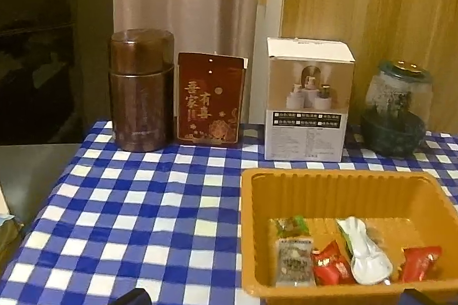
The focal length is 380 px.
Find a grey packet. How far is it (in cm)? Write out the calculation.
Pixel: (296, 268)
Endpoints: (277, 262), (312, 262)
Size in pixels = 312 − 277 = 35 px
Actual size ≈ 4.0 cm
Distance from the camera = focal length × actual size ÷ size in pixels = 380 × 4.0 ÷ 35 = 43.4 cm
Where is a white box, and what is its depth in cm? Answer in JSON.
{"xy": [308, 100], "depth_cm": 57.6}
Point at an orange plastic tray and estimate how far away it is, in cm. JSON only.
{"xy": [346, 185], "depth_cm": 50.6}
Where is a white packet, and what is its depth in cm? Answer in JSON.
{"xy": [366, 258], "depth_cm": 42.4}
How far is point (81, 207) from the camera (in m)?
0.481
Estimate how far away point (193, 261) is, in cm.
43.4
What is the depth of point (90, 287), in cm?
37.7
